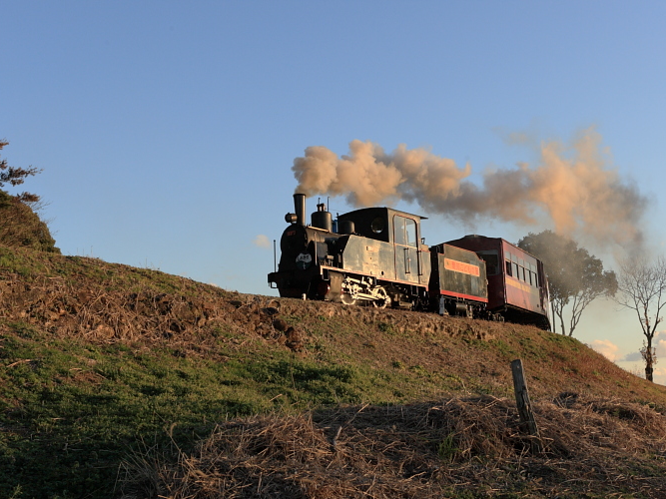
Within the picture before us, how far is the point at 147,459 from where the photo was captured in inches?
276

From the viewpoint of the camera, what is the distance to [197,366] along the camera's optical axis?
11.6m

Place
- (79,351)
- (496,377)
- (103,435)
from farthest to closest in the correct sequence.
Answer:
(496,377)
(79,351)
(103,435)

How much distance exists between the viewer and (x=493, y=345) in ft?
71.1

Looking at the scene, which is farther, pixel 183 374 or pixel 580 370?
pixel 580 370

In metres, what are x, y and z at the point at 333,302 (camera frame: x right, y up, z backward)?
(0.00, -1.45, -18.05)

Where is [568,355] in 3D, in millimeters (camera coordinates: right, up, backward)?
(8736, -3944, -24543)

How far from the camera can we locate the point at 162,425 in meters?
8.10

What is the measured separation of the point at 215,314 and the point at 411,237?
964cm

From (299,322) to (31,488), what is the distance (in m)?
9.89

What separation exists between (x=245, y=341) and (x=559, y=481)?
7.67 metres

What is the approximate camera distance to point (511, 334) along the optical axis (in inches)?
937

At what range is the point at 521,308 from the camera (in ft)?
98.6

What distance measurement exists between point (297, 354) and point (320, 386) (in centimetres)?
231

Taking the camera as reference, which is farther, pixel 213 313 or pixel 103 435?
pixel 213 313

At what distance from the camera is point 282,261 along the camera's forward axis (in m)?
20.1

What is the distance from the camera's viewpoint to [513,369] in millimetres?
8264

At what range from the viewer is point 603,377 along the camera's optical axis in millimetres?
23828

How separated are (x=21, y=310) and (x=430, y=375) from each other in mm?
8933

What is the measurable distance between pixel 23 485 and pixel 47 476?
0.25 m

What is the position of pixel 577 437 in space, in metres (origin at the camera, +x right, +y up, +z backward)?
(3.04, -2.34, -8.22)

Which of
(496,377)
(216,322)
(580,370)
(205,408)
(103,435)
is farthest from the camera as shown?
(580,370)

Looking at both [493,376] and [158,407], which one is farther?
[493,376]
